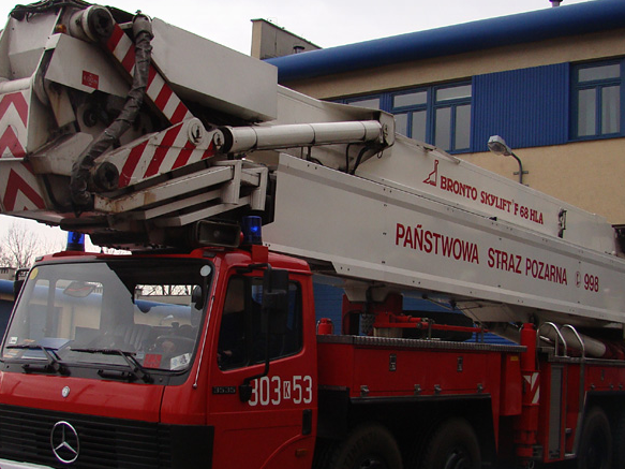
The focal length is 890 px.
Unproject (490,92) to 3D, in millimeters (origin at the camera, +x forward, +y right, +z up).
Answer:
(19180, 3812, 3027)

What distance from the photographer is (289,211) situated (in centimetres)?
682

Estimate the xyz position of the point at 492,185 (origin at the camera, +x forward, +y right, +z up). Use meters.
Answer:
(10.07, 2.03, 0.56)

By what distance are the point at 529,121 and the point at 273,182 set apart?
12.8 meters

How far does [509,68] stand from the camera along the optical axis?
62.1 ft

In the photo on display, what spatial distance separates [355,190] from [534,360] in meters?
2.70

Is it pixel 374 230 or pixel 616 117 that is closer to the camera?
pixel 374 230

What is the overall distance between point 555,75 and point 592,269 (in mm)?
7721

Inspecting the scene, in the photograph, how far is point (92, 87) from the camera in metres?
6.08

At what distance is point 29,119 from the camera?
19.4ft

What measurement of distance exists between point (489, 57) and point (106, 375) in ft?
49.9

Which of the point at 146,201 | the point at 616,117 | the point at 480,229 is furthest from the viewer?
the point at 616,117

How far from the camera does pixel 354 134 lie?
307 inches

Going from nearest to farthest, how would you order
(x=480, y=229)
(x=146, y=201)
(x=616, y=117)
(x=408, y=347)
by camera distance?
(x=146, y=201) → (x=408, y=347) → (x=480, y=229) → (x=616, y=117)

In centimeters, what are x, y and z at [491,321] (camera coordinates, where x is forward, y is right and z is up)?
(1007, 203, -99)

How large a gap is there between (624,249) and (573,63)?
6.38 metres

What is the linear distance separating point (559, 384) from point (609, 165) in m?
9.11

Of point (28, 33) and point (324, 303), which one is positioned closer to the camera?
point (28, 33)

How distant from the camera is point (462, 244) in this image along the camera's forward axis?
350 inches

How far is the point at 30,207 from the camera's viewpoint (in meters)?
6.14

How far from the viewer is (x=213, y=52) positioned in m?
6.80

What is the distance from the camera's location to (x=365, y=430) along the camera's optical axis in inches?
259

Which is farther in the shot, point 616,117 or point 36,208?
point 616,117
